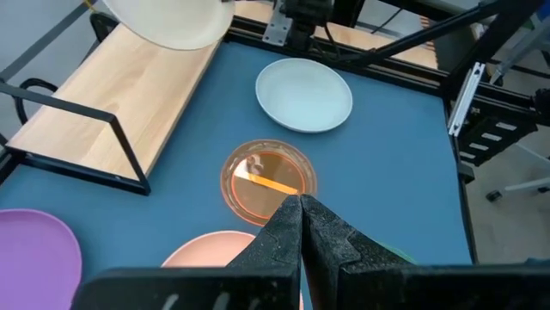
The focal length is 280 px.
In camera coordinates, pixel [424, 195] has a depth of 19.6 in.
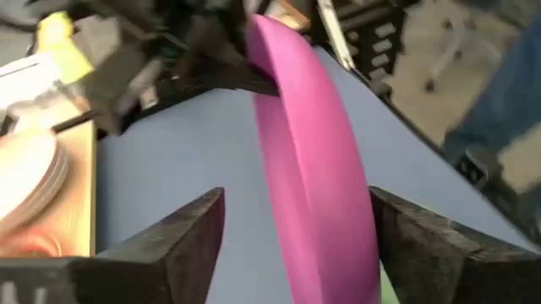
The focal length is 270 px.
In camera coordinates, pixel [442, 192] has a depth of 14.9 in.
